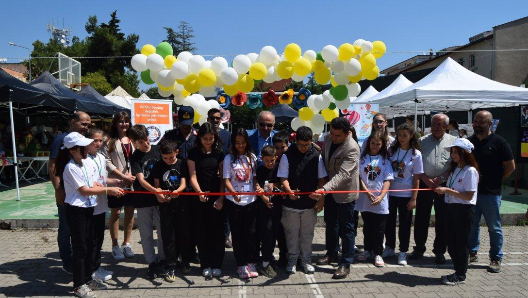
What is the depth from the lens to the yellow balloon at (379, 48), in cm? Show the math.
Opposite edges: (378, 40), (378, 58)
Physical size across the line of sight: about 31.6 cm
Size in pixels = 58 - 40 = 18 px
Focal length: about 340 px
Depth = focal length * physical size / size in pixels = 340 * 31.6 / 18 = 596.9 cm
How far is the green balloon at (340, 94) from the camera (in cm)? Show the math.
Opposite edges: (330, 93), (348, 93)
Physical size across the line of sight: about 33.2 cm
Size in pixels = 348 - 330 = 18 px
Depth = focal length * physical size / size in pixels = 340 * 33.2 / 18 = 627.1 cm
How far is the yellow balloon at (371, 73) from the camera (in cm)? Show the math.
Opposite edges: (363, 77), (378, 68)
Physical size across the line of sight: about 32.2 cm
Size in pixels = sqrt((378 - 363)^2 + (77 - 68)^2) = 17 px
Depth = focal length * physical size / size in pixels = 340 * 32.2 / 17 = 644.0 cm
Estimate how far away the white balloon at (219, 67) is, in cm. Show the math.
Opposite edges: (224, 58), (213, 71)
Physical size across the line of sight: about 30.1 cm
Size in pixels = sqrt((224 - 213)^2 + (71 - 58)^2) = 17 px
Depth = focal length * physical size / size in pixels = 340 * 30.1 / 17 = 602.0 cm
